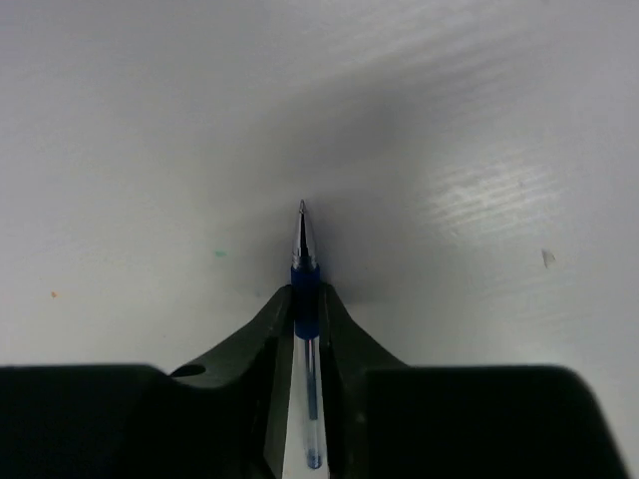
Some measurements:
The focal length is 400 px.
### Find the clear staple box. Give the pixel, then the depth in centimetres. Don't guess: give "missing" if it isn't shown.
missing

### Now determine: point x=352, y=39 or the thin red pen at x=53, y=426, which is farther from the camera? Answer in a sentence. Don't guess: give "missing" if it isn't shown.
missing

### Find a blue pen and give the pixel. Don't guess: give "missing" if it isn't shown.
x=305, y=263

